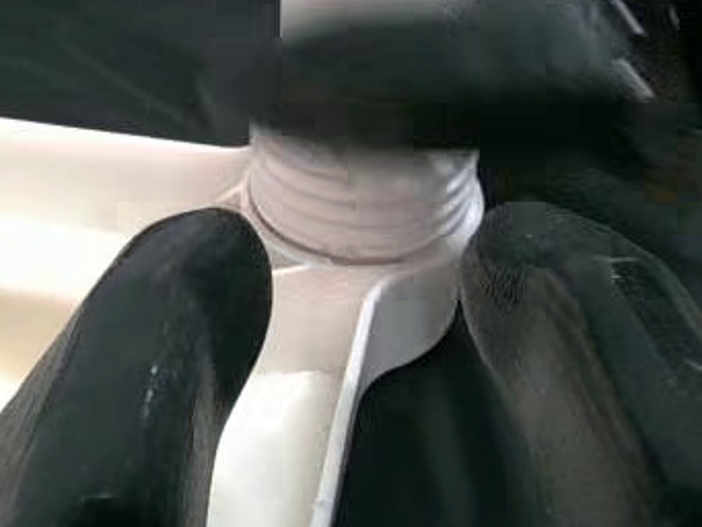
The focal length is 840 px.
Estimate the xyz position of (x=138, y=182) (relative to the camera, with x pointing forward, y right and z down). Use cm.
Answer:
(19.3, -4.9, -1.9)

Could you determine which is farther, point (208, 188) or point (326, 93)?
point (208, 188)

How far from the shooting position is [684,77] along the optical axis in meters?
0.149

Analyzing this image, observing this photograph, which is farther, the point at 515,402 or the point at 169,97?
the point at 169,97

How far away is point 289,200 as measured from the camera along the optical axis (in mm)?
159

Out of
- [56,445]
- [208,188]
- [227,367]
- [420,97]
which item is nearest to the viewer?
[56,445]

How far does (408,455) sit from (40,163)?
106 mm

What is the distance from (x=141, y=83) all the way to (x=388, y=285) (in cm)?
12.7

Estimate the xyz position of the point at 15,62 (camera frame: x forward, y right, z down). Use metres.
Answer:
(0.255, -0.105, -0.063)

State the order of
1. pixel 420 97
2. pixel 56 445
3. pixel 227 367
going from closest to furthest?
1. pixel 56 445
2. pixel 227 367
3. pixel 420 97

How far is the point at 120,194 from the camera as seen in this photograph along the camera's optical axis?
19.5 cm

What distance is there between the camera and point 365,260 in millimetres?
162

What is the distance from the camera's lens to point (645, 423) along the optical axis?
0.064 m

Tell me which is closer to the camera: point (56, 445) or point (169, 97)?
point (56, 445)

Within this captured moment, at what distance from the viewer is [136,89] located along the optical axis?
248mm

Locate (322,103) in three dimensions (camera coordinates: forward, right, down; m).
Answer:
(0.139, -0.005, -0.027)

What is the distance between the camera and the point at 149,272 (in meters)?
0.079

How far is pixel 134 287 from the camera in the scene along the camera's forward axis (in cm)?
7.6

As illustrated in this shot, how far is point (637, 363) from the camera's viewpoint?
2.64 inches

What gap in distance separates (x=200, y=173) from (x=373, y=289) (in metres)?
0.055

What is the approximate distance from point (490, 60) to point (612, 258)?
61mm

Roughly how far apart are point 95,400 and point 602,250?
0.154 ft
